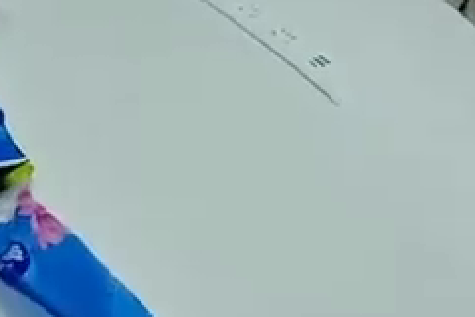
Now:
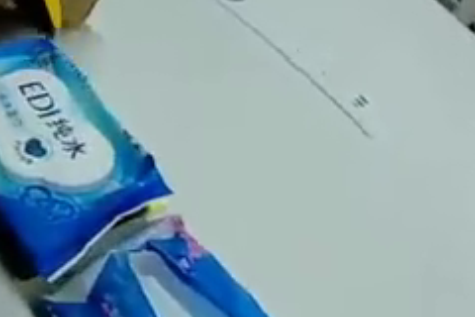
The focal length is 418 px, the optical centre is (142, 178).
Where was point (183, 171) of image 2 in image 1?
[70, 140]
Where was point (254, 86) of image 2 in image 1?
[182, 44]
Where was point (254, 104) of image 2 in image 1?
[179, 62]
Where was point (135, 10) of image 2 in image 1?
out of view
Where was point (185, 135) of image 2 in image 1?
[80, 98]
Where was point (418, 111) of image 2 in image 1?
[397, 77]
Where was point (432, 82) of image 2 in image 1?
[412, 48]
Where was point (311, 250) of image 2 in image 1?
[251, 242]
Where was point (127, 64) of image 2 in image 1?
[25, 25]
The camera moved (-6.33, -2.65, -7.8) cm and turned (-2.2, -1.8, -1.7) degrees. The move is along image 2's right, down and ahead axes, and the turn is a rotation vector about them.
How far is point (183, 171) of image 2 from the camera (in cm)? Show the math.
Match in image 1: (70, 140)
Lens distortion: small
With the camera's turn undone = (70, 140) rotated by (2.2, 1.8, 1.7) degrees = (85, 122)
Disparity in x = 85 − 183 = -98 px
Pixels from centre = 85 − 142 = -57 px
Depth = (focal length × move right − pixels from centre × move ahead) / disparity = (418 × (-6.33) − (-57) × (-7.8)) / (-98) = (-2645.94 − 444.6) / (-98) = -3090.54 / (-98) = 31.5 cm
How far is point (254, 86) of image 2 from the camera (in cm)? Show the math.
Match in image 1: (182, 44)
Lens distortion: too large to triangulate
Estimated depth ≈ 38.5 cm
